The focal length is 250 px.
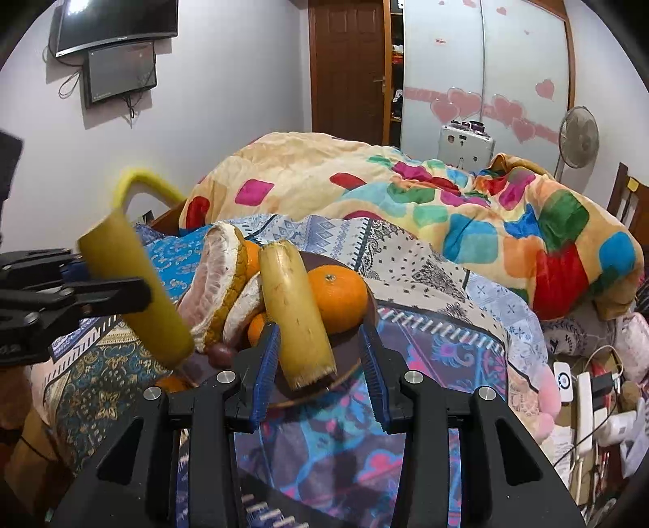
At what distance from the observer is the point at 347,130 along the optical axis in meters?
2.349

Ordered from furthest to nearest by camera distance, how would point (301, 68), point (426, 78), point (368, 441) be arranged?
point (301, 68)
point (426, 78)
point (368, 441)

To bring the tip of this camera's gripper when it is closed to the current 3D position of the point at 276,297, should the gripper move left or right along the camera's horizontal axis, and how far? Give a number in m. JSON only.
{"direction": "left", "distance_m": 0.028}

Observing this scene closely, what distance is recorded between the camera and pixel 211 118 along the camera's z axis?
4.437ft

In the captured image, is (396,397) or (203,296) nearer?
(396,397)

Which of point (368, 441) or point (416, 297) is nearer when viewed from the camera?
point (368, 441)

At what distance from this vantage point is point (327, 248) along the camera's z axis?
0.428 meters

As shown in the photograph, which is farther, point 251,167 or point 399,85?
point 399,85

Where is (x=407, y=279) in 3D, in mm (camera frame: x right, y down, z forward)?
(131, 14, 348)

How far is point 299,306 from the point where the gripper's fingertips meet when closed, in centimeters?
4.0

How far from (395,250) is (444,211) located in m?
0.188

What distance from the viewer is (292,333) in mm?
155

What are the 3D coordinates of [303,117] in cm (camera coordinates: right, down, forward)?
(-15.5, -168.8, 242.7)

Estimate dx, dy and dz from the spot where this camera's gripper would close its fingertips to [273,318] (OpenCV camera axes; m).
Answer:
(-0.031, -0.004, 0.035)

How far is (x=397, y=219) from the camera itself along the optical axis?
466 mm

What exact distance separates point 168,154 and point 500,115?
224.6 centimetres

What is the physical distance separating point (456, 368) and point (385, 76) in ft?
6.509

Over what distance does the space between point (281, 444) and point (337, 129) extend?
277.8cm

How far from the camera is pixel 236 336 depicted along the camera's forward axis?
194 millimetres

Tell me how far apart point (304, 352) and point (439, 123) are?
1.995m

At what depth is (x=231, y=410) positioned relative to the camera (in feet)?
0.217

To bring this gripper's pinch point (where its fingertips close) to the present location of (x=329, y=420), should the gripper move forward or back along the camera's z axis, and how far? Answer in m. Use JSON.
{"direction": "forward", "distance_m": 0.030}

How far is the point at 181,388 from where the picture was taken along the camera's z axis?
15.3cm

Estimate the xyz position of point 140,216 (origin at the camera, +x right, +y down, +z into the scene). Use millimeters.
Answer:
(-970, -290, 1106)

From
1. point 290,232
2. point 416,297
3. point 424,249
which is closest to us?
point 416,297

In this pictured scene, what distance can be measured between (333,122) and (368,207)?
7.904 ft

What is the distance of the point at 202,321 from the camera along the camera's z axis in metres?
0.190
